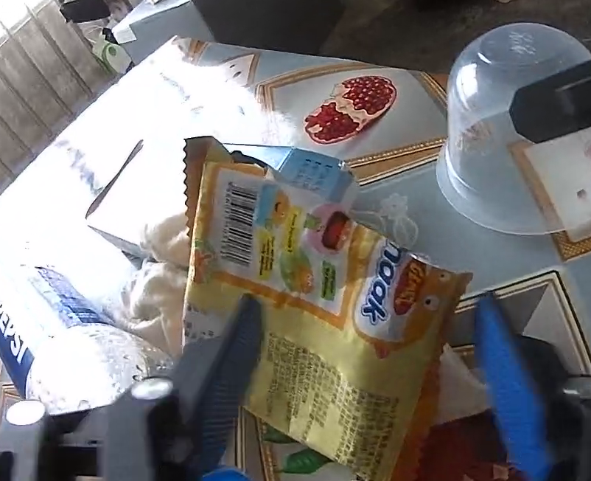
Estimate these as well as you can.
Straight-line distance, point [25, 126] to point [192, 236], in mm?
2326 millimetres
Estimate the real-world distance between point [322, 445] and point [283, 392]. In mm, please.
23 millimetres
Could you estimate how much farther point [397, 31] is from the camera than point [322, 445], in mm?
1033 millimetres
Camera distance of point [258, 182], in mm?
144 millimetres
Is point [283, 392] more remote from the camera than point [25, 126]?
no
